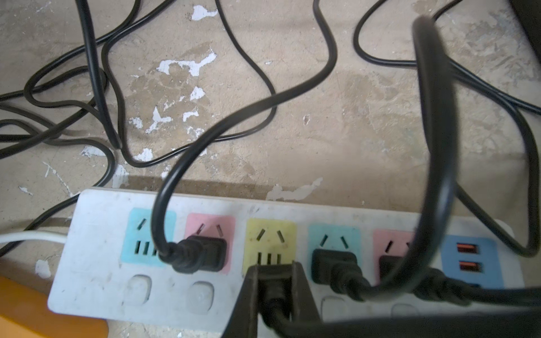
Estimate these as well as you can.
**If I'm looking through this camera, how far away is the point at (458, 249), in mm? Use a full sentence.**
The camera sees the point at (458, 249) at a depth of 120 millimeters.

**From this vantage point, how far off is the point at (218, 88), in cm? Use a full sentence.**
The depth of the point at (218, 88) is 19.1 centimeters.

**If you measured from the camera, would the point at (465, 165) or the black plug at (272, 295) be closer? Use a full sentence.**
Between the point at (465, 165) and the black plug at (272, 295), the one that comes first in depth is the black plug at (272, 295).

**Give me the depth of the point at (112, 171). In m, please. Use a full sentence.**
The distance from the camera to the point at (112, 171) is 0.171 meters.

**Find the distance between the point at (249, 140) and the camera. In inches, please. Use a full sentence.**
Measured from the camera, the point at (249, 140) is 6.9 inches away.

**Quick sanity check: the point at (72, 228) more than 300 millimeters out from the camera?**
no

